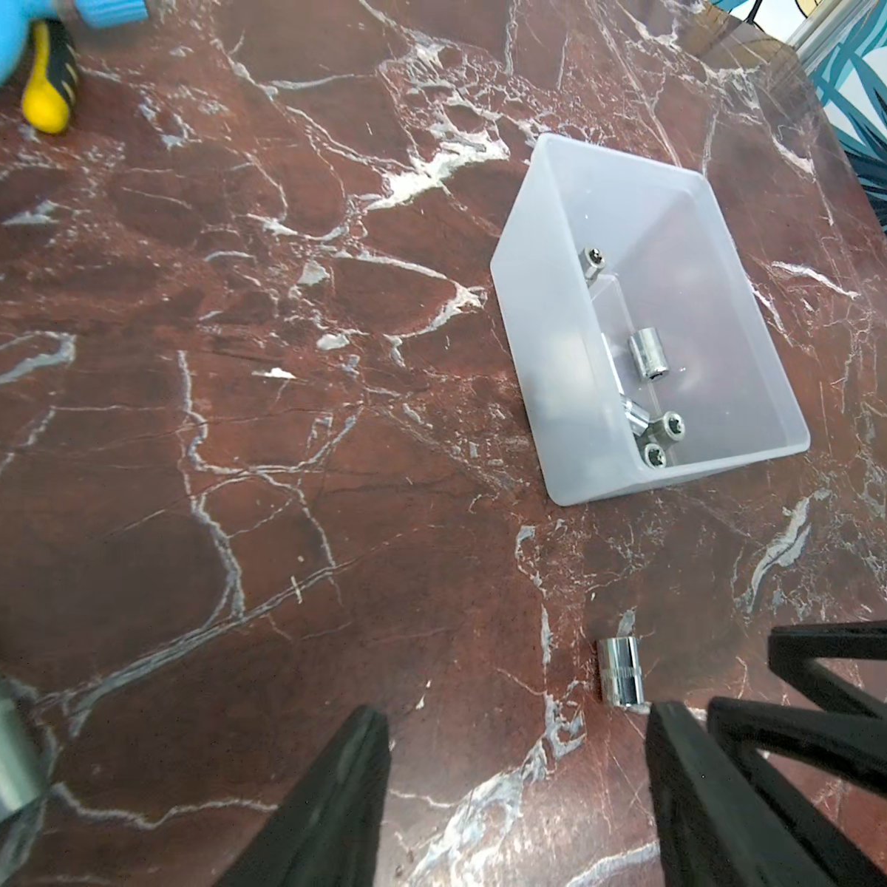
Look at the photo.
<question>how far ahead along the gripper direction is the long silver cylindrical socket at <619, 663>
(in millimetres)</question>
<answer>86 millimetres in the pointing direction.</answer>
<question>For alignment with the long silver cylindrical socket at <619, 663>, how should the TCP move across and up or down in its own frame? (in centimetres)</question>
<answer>Move 4.4 centimetres to the right and 8.6 centimetres down.</answer>
